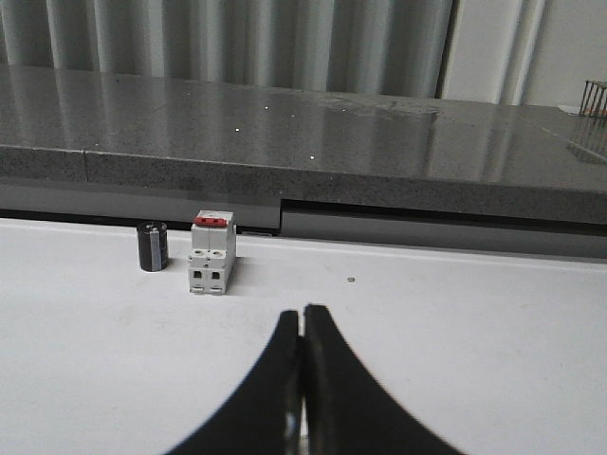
Guess how far pixel column 249, row 181 is from the lens. Use inches. Roughly is fine.
About 22 inches.
Is pixel column 538, row 268 nearer the camera than pixel column 134, row 60, or is it the reverse?
Pixel column 538, row 268 is closer.
Does pixel column 232, row 350 appear deeper in the image than pixel column 533, row 229? Answer yes or no.
No
Pixel column 377, row 199: less than 10 inches from camera? Answer yes or no.
No
Give the 3D distance separating pixel column 377, row 199 and pixel column 249, row 181. Use inches. Roughly is fine.
Estimated: 6 inches.
